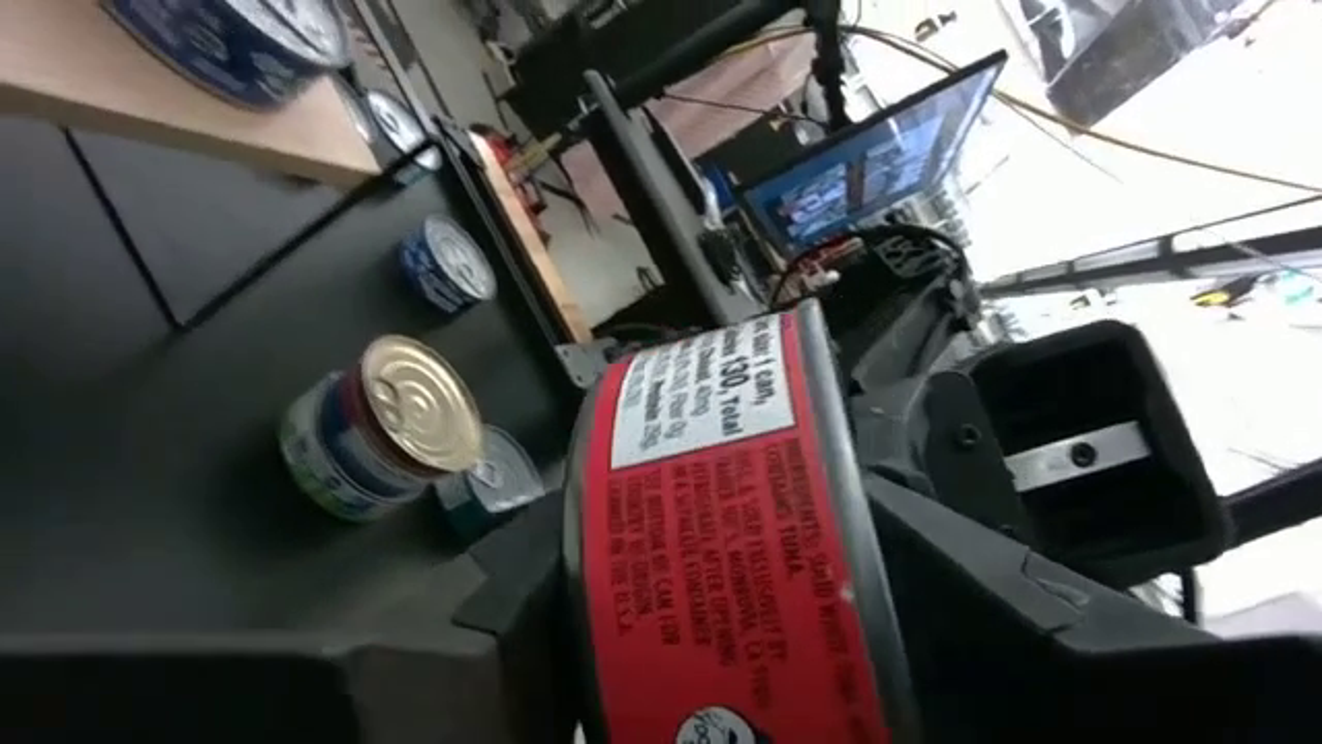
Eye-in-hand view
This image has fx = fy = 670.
Input: How much jaw opening does the blue tin seen at (447,269) require? Reply in plain English.
Output: 3.1 inches wide.
Input: Estimate, in the real 3D scene, the distance from the blue tin seen at (447,269) to the silver can lid seen at (420,399). Reply in plain English.
Output: About 8.7 inches.
Input: Which of the blue tin seen at (447,269) and the silver can lid seen at (420,399) is the camera farther from? Reply in plain English.
Output: The blue tin is further.
